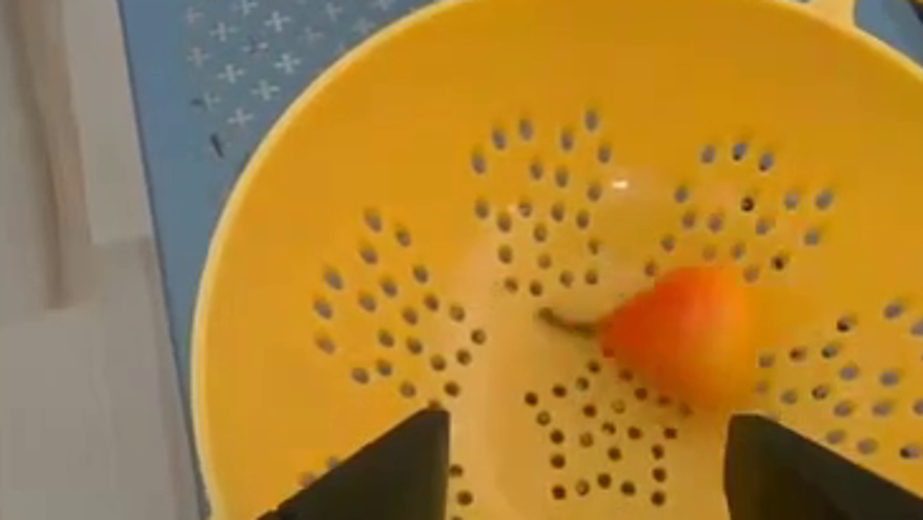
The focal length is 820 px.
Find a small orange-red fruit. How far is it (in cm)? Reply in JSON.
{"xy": [680, 336], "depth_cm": 18.8}
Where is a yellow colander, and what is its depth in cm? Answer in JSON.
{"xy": [384, 275], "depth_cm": 17.2}
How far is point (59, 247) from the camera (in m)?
0.372
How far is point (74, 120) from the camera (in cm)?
40.1
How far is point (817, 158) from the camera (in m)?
0.179
